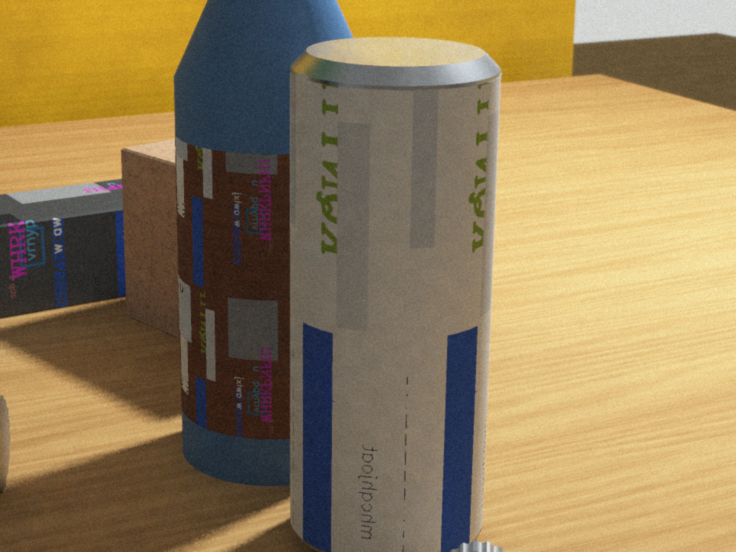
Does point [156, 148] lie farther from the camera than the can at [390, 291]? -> Yep.
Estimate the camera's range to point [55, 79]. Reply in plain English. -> 38.6 in from the camera.
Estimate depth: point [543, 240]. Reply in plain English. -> I'd estimate 27.7 in.
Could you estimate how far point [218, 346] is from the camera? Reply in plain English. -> Its depth is about 17.5 in.
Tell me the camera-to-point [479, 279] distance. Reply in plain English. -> It's roughly 15.2 in from the lens.
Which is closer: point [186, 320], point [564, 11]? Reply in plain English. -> Point [186, 320] is closest.
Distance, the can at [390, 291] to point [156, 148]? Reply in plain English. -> Estimated: 8.7 in.
